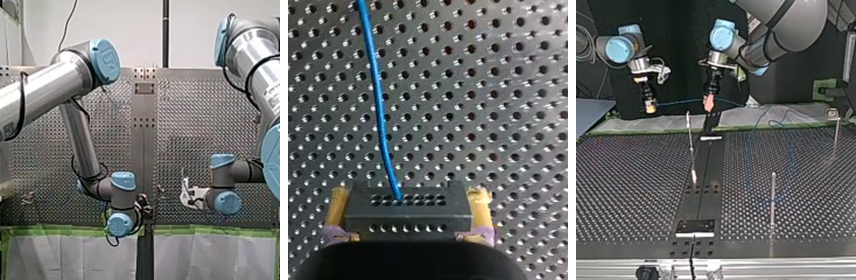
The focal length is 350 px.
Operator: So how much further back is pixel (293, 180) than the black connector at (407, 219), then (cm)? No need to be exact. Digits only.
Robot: 25
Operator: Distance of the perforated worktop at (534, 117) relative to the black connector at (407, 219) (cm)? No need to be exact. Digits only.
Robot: 24
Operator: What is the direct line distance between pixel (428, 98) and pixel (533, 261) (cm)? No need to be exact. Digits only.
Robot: 20
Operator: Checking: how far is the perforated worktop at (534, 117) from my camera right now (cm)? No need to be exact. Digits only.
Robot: 32
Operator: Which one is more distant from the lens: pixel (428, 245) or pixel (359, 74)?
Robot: pixel (359, 74)
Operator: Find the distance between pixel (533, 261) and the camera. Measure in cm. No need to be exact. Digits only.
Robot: 37
